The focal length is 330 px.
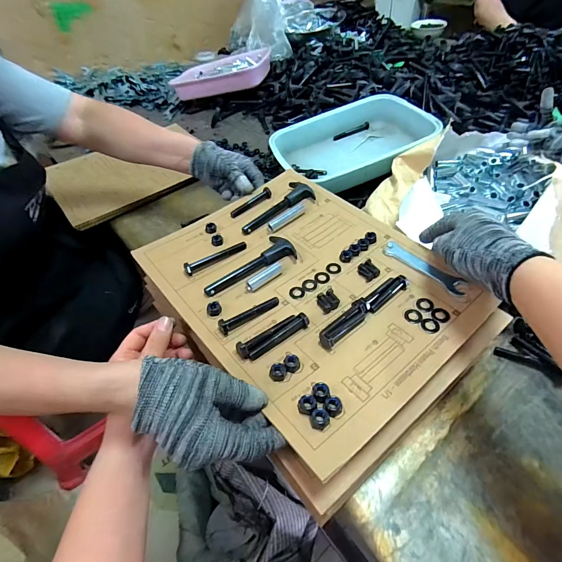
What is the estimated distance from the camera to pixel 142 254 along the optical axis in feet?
1.535

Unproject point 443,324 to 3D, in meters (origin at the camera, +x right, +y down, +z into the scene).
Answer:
(0.178, 0.048, 0.365)

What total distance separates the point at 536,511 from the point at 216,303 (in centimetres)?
39.1

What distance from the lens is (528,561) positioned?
1.008ft

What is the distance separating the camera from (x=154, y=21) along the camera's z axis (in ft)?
4.240

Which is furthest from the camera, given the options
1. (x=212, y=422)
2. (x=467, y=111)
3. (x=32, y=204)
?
(x=467, y=111)

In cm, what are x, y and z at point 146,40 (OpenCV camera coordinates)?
(-53.2, -95.5, 132.3)

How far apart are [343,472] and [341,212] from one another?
0.347m

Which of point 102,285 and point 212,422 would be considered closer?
point 212,422

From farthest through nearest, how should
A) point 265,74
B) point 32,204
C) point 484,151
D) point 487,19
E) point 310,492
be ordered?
point 487,19 → point 265,74 → point 484,151 → point 32,204 → point 310,492

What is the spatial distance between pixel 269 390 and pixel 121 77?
51.03 inches

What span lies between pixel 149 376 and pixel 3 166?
50.4cm

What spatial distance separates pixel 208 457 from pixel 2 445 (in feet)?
3.830

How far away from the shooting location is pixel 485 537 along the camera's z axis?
1.044ft

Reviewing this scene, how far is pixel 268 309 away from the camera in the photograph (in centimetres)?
39.2

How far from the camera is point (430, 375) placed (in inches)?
12.81

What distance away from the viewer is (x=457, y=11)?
2038 mm

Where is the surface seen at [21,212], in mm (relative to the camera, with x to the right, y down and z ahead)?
(-431, -113, 554)

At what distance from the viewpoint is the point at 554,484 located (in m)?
0.344

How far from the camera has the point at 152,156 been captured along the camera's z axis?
0.581 meters

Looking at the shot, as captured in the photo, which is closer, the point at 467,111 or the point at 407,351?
the point at 407,351

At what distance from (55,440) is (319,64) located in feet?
4.426

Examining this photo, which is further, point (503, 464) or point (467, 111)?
point (467, 111)
